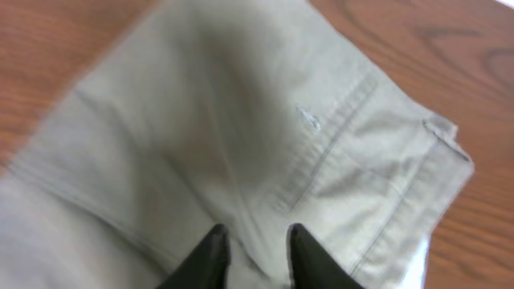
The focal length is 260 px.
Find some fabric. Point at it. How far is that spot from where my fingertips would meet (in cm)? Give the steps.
Where the fingertips would meet: pixel (256, 237), depth ≈ 9.5 cm
Fabric: pixel (236, 124), depth ≈ 21.0 cm
Forward = object depth − fingertip depth = 21.0 − 9.5 = 11.5 cm
Right of the fingertips ≈ -1.7 cm
Down from the fingertips ≈ -5.0 cm
Straight-line distance = √(forward² + right² + down²) = √(11.5² + (-1.7)² + (-5.0)²) = 12.7 cm
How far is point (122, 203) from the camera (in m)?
0.17
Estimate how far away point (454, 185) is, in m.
0.26
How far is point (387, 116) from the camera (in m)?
0.26
